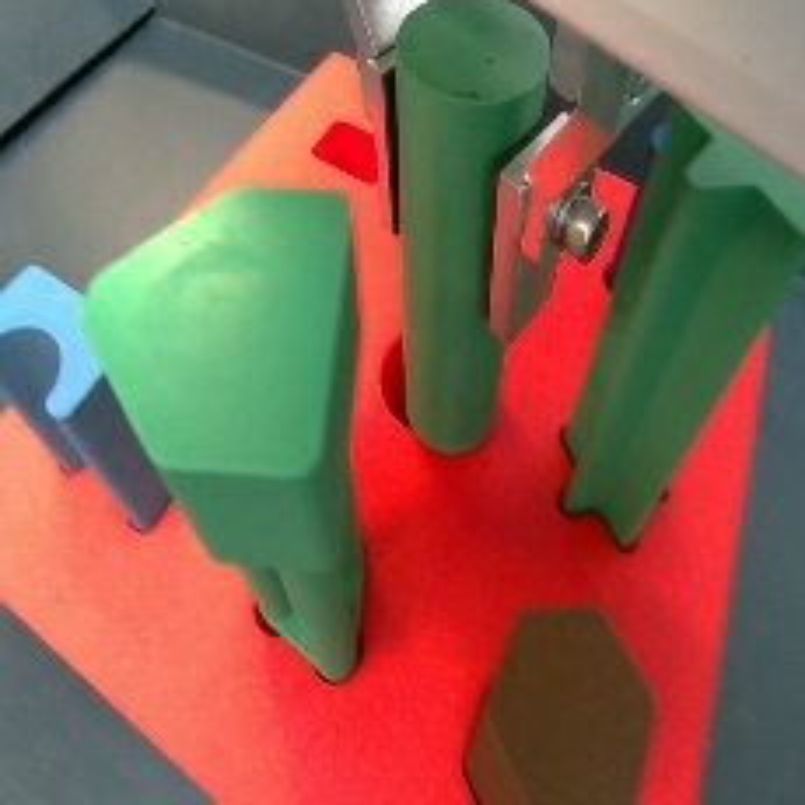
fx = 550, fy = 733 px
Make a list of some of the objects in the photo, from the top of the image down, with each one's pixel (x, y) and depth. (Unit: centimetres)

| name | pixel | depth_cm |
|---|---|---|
| green pentagonal block | [225, 337] | 7.6 |
| blue U-shaped block | [50, 369] | 15.2 |
| red board with holes | [456, 547] | 16.9 |
| brown hexagonal block | [568, 715] | 10.2 |

